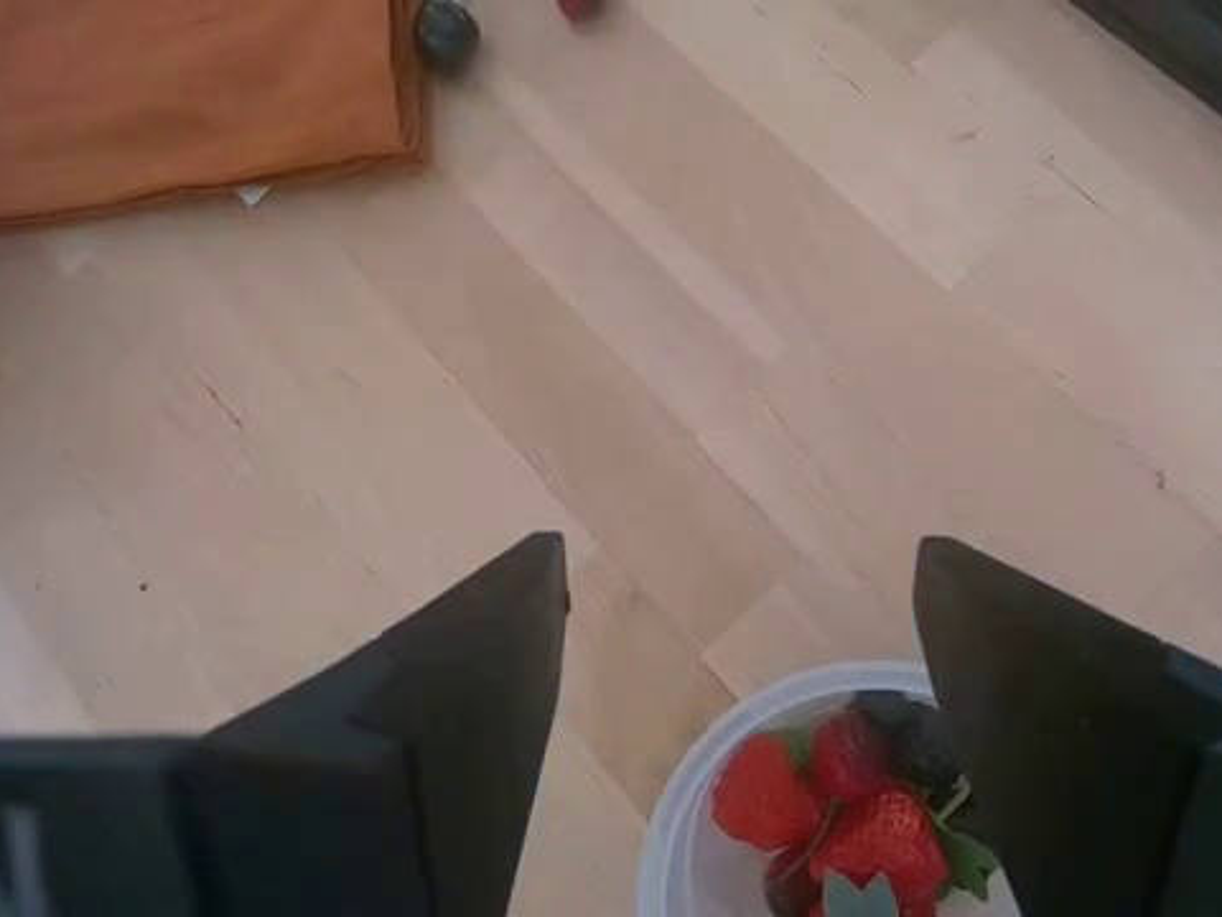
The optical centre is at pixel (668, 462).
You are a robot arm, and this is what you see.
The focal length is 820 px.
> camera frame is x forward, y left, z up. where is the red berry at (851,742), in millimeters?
(207, -47, -73)
